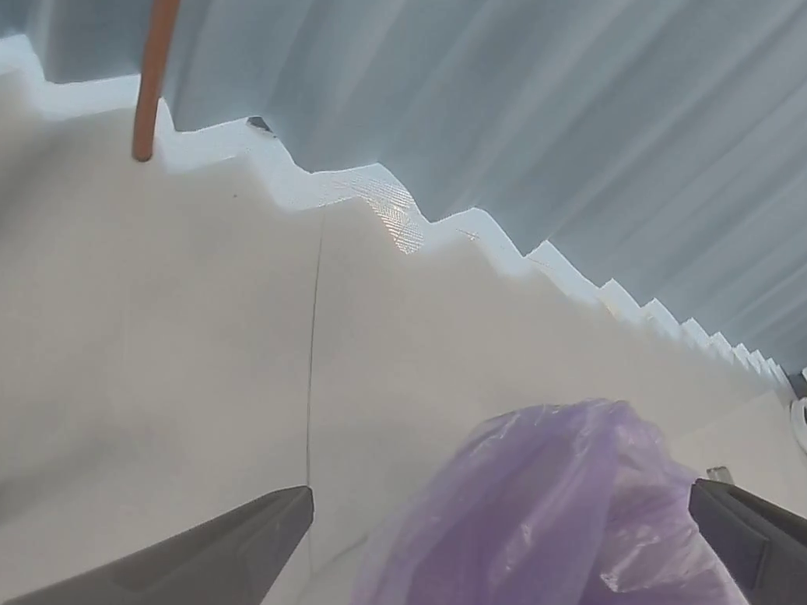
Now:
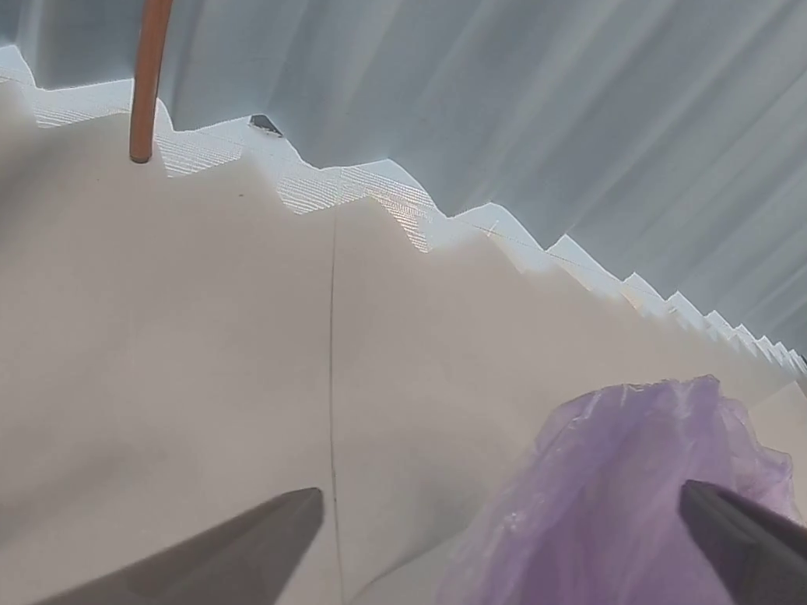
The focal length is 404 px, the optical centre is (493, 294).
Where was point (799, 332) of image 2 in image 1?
[778, 342]
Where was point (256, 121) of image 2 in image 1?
[253, 122]
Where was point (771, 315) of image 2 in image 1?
[749, 326]
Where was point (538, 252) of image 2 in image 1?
[518, 257]
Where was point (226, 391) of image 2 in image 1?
[217, 381]
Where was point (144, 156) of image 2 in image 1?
[145, 155]
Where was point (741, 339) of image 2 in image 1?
[717, 347]
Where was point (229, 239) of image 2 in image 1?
[224, 238]
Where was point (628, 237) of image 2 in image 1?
[607, 246]
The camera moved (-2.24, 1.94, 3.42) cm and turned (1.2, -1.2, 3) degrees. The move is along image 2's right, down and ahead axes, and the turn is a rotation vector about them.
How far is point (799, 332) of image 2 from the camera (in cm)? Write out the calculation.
Same point in image 1: (778, 342)
Lens distortion: too large to triangulate
Depth ≈ 139.4 cm
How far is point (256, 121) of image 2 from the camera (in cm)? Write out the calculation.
Same point in image 1: (253, 122)
Lens distortion: too large to triangulate
Depth ≈ 55.2 cm
